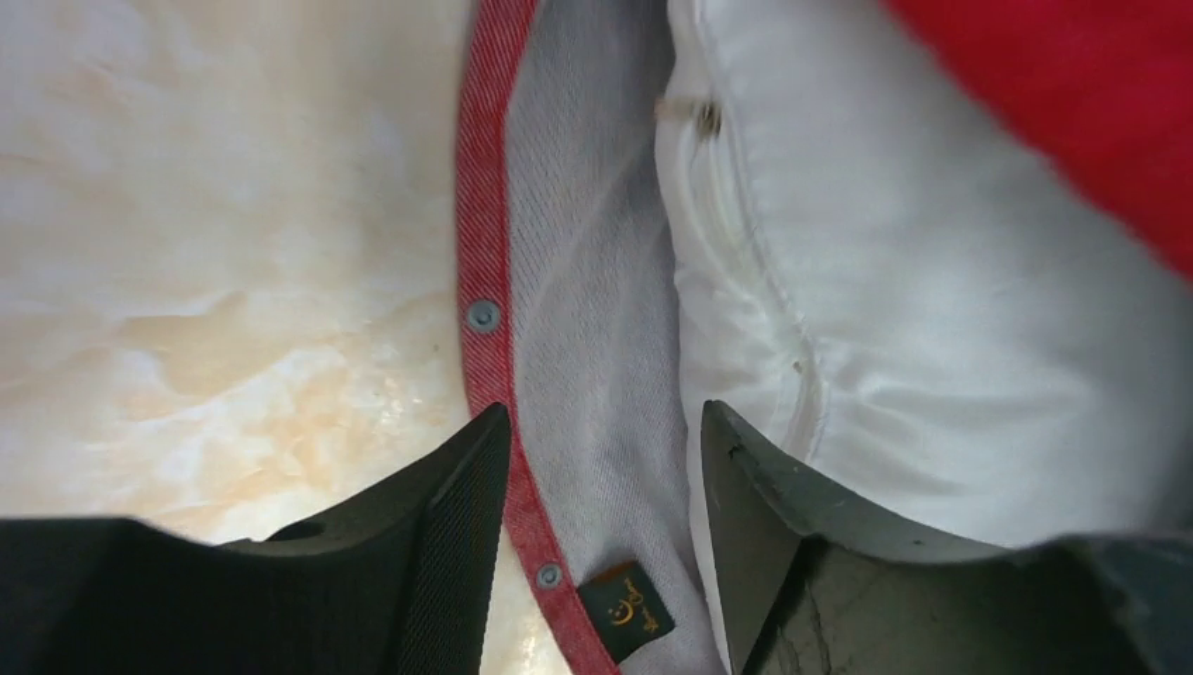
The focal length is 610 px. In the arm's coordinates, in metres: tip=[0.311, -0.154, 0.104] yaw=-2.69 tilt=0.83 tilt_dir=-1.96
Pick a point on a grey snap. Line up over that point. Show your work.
Grey snap: pixel (483, 310)
Going straight down, the gripper lands at: (444, 322)
Offset right in the picture ≈ 0.014 m
Offset up in the picture ≈ 0.002 m
Picture right, in the arm's axes = (cos(yaw), sin(yaw)) = (cos(-2.69), sin(-2.69)) = (-0.900, -0.436)
Picture up, in the arm's axes = (-sin(yaw), cos(yaw)) = (0.436, -0.900)
Move = offset right · picture right + offset up · picture up = 0.014 · (-0.900, -0.436) + 0.002 · (0.436, -0.900) = (-0.012, -0.008) m
New position = tip + move = (0.311, -0.154) + (-0.012, -0.008) = (0.299, -0.162) m
Length of the move = √((-0.012)² + (-0.008)²) = 0.014 m
Lined up already (within 0.02 m)? 0.014 < 0.02, so yes
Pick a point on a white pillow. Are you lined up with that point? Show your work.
White pillow: pixel (937, 326)
Going straight down, the gripper lands at: (444, 322)
Offset right in the picture ≈ 0.143 m
Offset up in the picture ≈ -0.003 m
Picture right, in the arm's axes = (cos(yaw), sin(yaw)) = (cos(-2.69), sin(-2.69)) = (-0.900, -0.436)
Picture up, in the arm's axes = (-sin(yaw), cos(yaw)) = (0.436, -0.900)
Move = offset right · picture right + offset up · picture up = 0.143 · (-0.900, -0.436) + (-0.003) · (0.436, -0.900) = (-0.130, -0.060) m
New position = tip + move = (0.311, -0.154) + (-0.130, -0.060) = (0.181, -0.214) m
Length of the move = √((-0.130)² + (-0.060)²) = 0.143 m
Lined up (within 0.02 m)? 0.143 ≥ 0.02, so no
